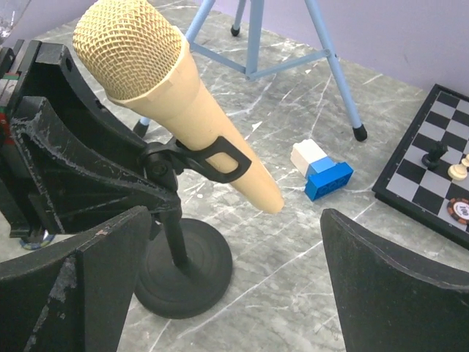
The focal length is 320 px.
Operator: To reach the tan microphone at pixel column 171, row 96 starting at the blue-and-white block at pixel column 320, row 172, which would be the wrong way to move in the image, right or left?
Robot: Right.
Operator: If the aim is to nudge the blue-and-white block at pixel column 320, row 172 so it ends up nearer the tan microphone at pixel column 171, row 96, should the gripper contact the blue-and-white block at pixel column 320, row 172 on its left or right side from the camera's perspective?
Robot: Right.
